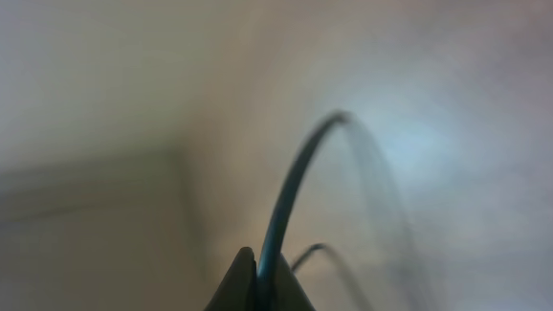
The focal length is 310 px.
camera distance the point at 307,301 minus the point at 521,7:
-4.8 inches.
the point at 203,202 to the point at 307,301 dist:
25.1 inches.
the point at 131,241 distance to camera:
27.7 inches.
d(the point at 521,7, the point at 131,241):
30.0 inches.
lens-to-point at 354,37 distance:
11.2 inches.
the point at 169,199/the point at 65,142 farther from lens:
The point at 169,199.
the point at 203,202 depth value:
26.6 inches.
